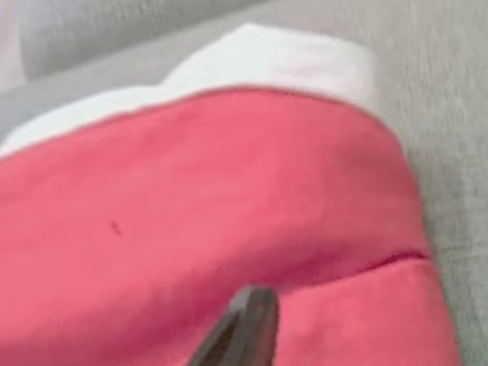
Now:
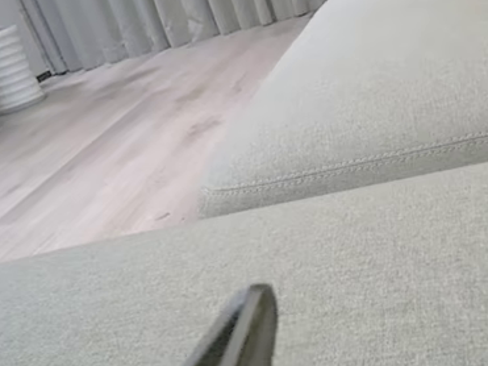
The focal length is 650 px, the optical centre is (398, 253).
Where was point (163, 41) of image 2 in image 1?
out of view
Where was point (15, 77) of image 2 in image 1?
out of view
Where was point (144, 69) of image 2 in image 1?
out of view
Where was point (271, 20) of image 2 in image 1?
out of view
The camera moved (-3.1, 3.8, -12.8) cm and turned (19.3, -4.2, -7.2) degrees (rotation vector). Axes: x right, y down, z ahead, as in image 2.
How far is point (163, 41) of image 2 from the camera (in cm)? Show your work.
In image 1: out of view, so can't triangulate
Depth by eye: about 370.4 cm
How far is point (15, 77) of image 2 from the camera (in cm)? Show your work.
In image 1: out of view, so can't triangulate
Depth by eye: about 302.2 cm
